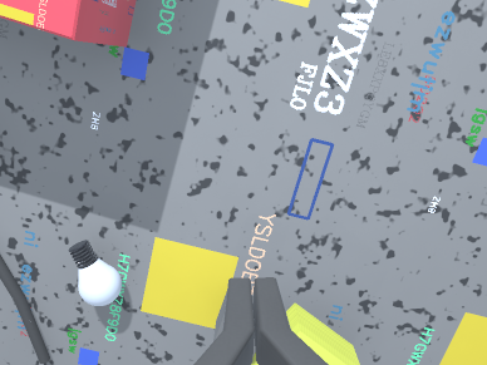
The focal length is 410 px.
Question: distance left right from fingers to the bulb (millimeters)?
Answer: Left 78 millimeters

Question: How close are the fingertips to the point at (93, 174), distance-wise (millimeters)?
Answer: 131 millimeters

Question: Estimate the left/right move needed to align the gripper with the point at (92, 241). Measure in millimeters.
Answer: Left 84 millimeters

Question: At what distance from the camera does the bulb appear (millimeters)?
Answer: 222 millimeters

